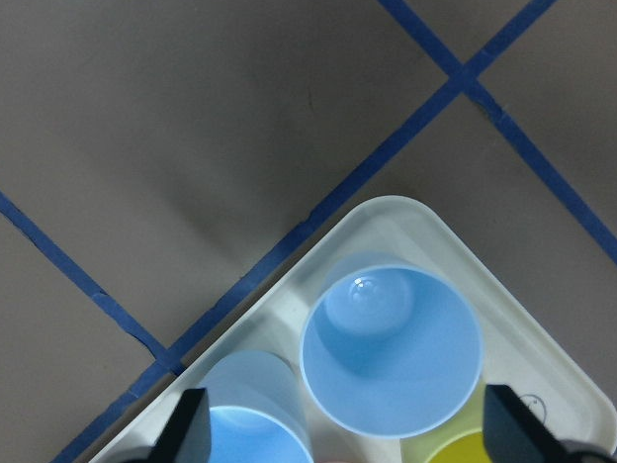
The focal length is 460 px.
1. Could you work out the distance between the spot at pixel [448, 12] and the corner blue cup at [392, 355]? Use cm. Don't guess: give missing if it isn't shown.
18.9 cm
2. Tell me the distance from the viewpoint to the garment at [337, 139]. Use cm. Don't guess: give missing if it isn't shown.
missing
